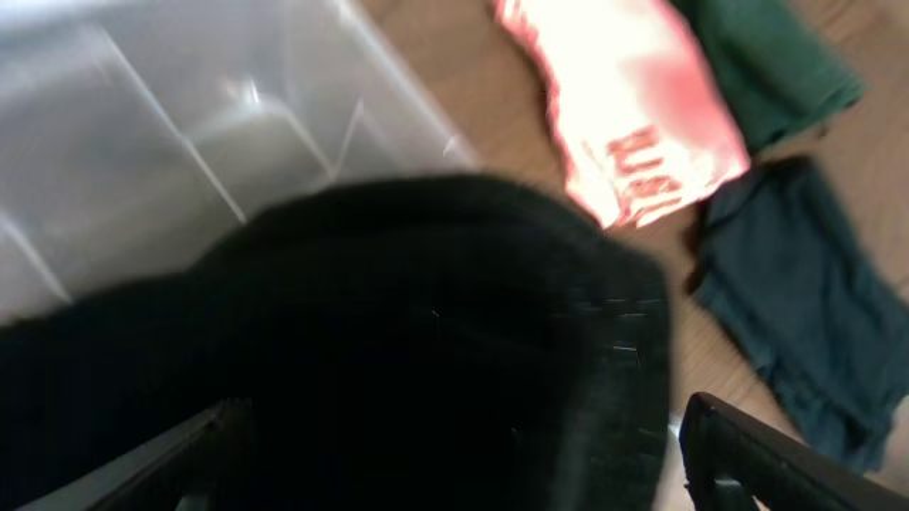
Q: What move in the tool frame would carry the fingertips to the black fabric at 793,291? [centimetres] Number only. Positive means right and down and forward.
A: [29.0, 13.0, 27.2]
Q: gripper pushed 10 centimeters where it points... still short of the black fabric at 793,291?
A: Yes
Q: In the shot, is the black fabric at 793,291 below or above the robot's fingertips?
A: Above
